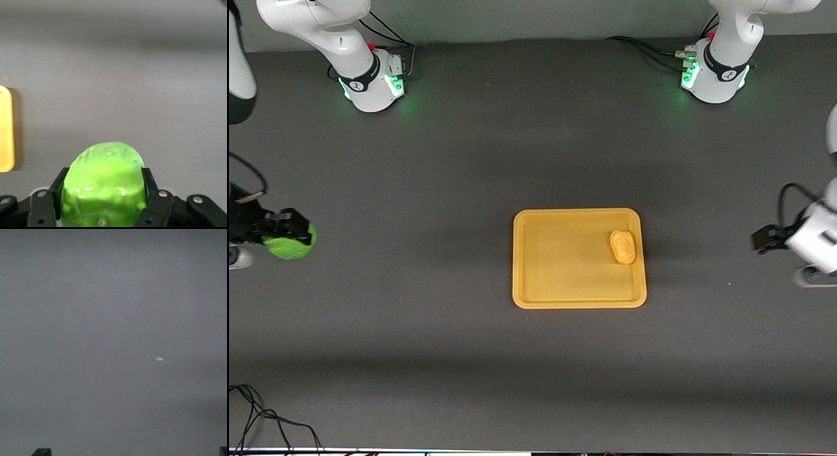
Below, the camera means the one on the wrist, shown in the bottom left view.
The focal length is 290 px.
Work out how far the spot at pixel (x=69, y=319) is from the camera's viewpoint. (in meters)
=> 0.518 meters.
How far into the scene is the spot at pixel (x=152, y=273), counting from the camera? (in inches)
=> 18.7 inches.
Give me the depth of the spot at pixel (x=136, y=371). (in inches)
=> 19.7 inches.
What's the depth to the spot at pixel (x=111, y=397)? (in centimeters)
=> 51.8 centimeters.
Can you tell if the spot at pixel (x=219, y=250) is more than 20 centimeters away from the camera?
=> Yep.
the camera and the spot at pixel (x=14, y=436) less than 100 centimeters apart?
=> Yep.
